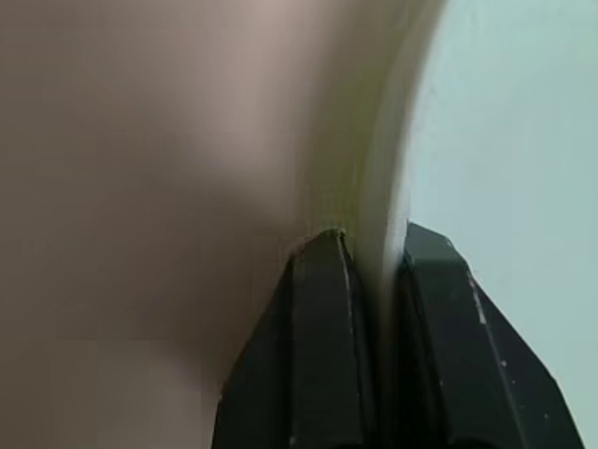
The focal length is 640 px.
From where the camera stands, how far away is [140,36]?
0.10m

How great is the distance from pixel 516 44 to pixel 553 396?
0.299ft

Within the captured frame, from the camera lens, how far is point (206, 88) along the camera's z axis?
0.10 m

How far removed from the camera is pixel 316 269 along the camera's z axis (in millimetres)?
75

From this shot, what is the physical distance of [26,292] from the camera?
8.4 cm

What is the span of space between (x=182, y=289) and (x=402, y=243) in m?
0.04

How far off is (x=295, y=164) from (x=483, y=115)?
41 millimetres

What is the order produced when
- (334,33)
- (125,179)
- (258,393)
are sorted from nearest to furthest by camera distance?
(258,393), (125,179), (334,33)

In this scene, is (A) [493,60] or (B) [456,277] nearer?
(B) [456,277]

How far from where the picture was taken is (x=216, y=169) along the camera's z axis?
10.5cm

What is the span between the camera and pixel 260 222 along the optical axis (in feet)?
0.36

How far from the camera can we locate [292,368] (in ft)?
0.21

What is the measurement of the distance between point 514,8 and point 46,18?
93 millimetres

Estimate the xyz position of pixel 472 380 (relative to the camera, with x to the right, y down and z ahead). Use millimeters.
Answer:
(17, 16, 64)

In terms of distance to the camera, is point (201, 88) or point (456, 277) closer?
point (456, 277)

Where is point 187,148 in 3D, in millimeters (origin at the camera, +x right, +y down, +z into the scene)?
(-18, -12, 101)

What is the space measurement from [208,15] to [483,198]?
0.06m

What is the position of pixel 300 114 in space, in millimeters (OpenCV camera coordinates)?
(0, -20, 119)

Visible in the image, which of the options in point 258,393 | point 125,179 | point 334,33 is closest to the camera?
point 258,393

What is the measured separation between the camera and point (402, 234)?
0.08m

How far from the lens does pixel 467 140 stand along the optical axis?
124 mm

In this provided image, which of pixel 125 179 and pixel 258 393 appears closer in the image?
pixel 258 393

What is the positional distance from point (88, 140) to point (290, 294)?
0.04m
